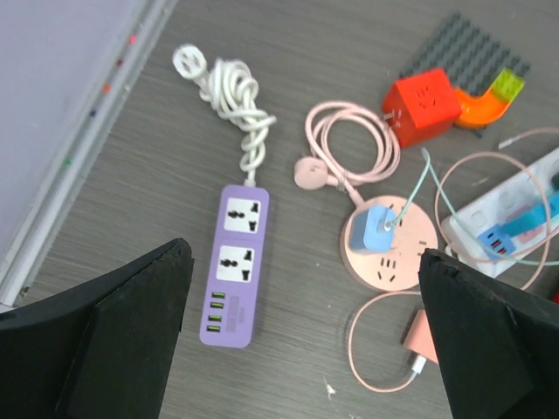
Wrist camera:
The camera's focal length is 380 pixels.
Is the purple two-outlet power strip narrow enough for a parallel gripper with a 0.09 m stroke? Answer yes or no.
Yes.
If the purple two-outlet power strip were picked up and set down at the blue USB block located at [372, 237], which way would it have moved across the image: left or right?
Right.
